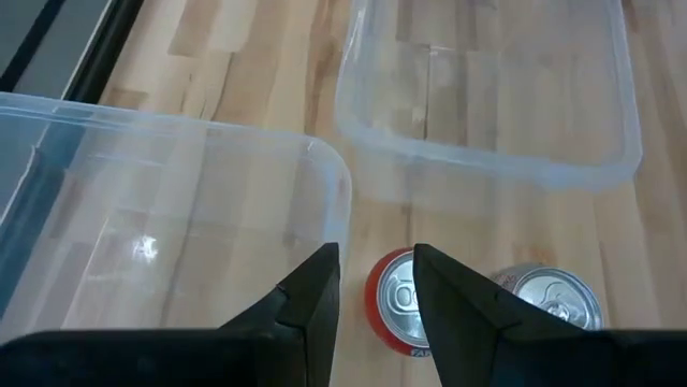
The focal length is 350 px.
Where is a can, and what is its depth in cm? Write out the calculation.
Location: (392, 311)
Edges: (385, 255), (401, 353)
Apparent size = sqrt((401 - 385)^2 + (353 - 255)^2) = 99 px
Physical size ≈ 5.6 cm
Depth = focal length * physical size / apparent size = 350 * 5.6 / 99 = 19.8 cm
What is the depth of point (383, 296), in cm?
19.8
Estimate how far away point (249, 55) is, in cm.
40.7
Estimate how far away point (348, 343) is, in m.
0.30
